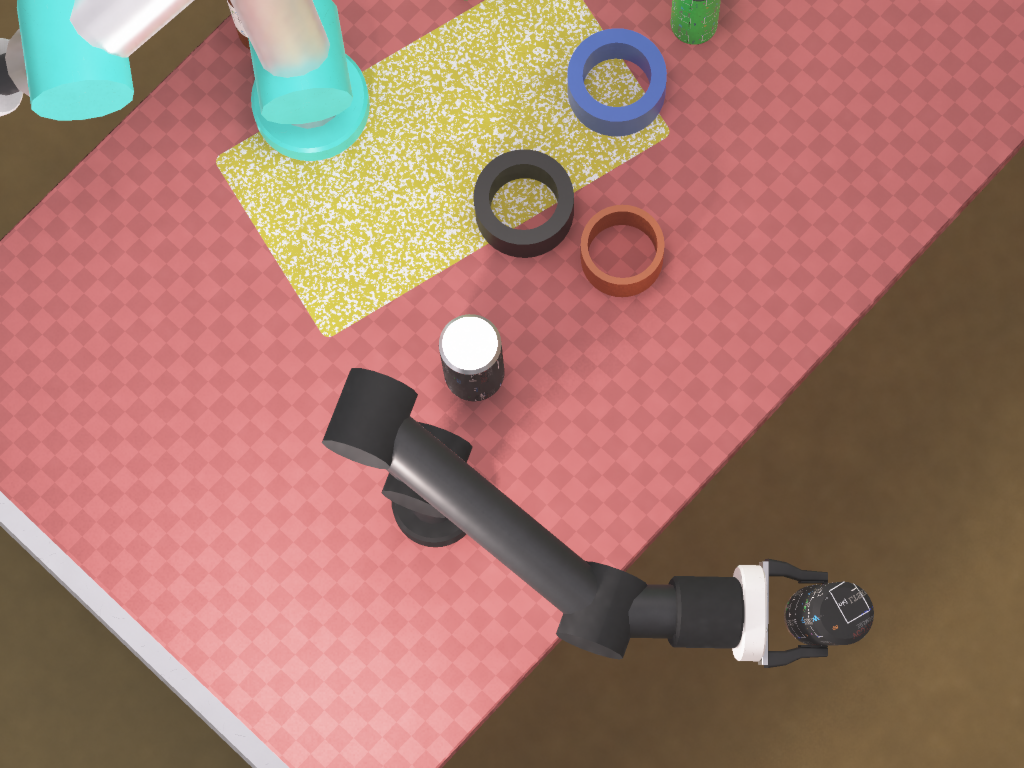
What's the z-distance of the point at (8, 45) from the camera?
=> 2.66 m.
Of the point at (207, 390) and the point at (61, 25), which sits deeper in the scene?
=> Looks like the point at (207, 390).
What distance separates the point at (796, 706) from the point at (8, 45)?
=> Close to 1.44 m.
Are the camera and the point at (123, 474) separated by more than 5 m? Reply YES or NO.
=> NO
Work out how far the jar located at (829, 614) is from the camera's viewpoint.
=> Estimated at 2.66 m.
What's the camera's distance to the point at (650, 142)?
=> Estimated at 3.03 m.
please estimate depth for the point at (796, 706)
=> Approximately 3.53 m.
I want to know how far the point at (627, 287) is from the camera.
=> Roughly 2.95 m from the viewpoint.
